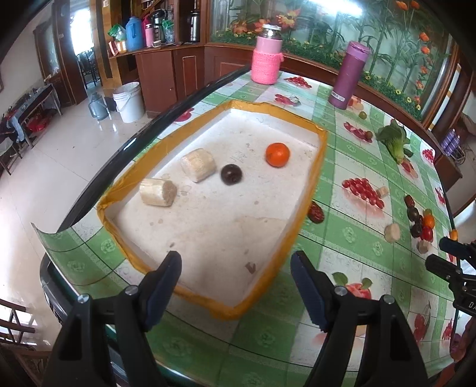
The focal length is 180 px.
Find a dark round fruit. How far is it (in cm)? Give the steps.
Position in the image: (231, 174)
Edge pixels: (220, 177), (241, 171)
Size in pixels = sqrt((241 - 220)**2 + (177 - 171)**2) = 22 px
True size ~ 2.7 cm
Depth = focal length * true size / size in pixels = 180 * 2.7 / 22 = 22.1 cm
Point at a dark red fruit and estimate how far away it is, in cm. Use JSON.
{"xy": [315, 212], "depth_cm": 20.5}
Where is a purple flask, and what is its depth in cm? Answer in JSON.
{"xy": [348, 79], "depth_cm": 33.1}
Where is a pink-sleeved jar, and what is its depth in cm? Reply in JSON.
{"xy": [266, 58], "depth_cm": 35.8}
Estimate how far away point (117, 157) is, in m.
0.24
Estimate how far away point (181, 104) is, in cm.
32.3
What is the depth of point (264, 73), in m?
0.40
